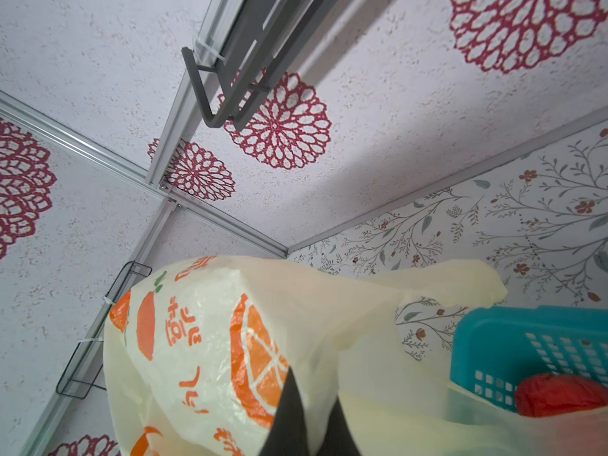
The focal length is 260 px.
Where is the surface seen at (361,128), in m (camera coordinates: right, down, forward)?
(0.101, -0.163, 0.439)

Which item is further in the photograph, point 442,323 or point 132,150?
point 132,150

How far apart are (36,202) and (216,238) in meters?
0.378

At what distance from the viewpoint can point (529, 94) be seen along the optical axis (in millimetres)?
338

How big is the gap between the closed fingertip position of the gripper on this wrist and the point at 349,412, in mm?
105

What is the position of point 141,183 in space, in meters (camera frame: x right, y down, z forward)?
(-0.412, -0.108, 0.658)

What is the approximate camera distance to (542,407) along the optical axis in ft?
0.674

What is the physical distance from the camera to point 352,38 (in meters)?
0.333

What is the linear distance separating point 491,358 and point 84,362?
0.673m

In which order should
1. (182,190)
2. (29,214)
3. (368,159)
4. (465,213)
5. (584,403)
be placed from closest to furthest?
(584,403), (465,213), (368,159), (29,214), (182,190)

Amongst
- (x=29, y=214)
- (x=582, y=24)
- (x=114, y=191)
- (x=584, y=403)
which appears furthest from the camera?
(x=114, y=191)

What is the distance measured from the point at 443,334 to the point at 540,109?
32.7cm

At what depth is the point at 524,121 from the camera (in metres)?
0.367

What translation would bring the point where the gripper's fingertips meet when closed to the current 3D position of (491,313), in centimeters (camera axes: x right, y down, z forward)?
(16.6, 2.3, 12.9)

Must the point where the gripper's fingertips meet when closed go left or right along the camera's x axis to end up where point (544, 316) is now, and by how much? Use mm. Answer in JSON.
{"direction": "right", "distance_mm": 186}

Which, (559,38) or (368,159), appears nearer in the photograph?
(559,38)

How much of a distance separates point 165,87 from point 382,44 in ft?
1.194

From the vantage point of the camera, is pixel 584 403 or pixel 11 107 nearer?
pixel 584 403

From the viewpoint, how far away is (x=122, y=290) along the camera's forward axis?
1.894 feet

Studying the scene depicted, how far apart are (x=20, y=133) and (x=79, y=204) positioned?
0.564ft

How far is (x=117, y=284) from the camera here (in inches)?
22.67

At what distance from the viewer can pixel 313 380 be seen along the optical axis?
0.076 m

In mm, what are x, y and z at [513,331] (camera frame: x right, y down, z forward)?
(180, 83, 217)

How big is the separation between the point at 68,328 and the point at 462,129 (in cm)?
81.2

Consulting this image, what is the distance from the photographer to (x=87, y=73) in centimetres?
45.3

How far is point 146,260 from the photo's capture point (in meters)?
0.642

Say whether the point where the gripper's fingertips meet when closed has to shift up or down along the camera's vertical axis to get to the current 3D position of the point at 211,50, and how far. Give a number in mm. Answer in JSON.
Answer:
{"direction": "up", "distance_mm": 271}
